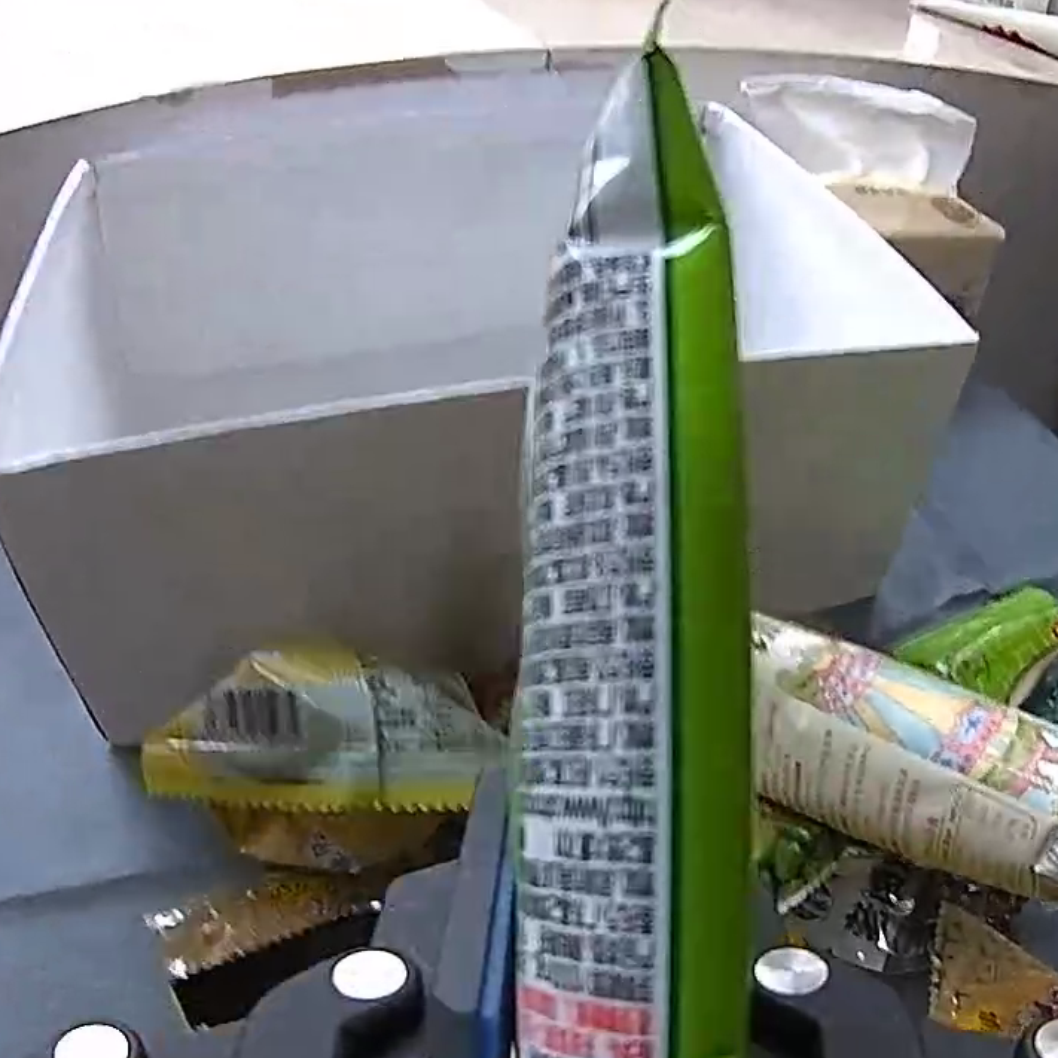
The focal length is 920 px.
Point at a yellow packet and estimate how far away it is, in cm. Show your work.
Position in the image: (328, 737)
Opposite edges: (316, 814), (326, 650)
Apparent size = sqrt((326 - 316)^2 + (814 - 650)^2) = 164 px
Real size: about 4.0 cm
Depth = focal length * real size / apparent size = 920 * 4.0 / 164 = 22.4 cm
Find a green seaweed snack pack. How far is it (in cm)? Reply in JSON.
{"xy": [630, 659], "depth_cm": 6.3}
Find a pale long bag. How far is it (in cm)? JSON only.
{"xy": [936, 765], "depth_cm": 19.1}
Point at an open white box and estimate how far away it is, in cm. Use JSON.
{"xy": [295, 362], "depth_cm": 40.6}
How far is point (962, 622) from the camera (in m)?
0.332
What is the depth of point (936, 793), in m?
0.189
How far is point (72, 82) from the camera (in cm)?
37.7
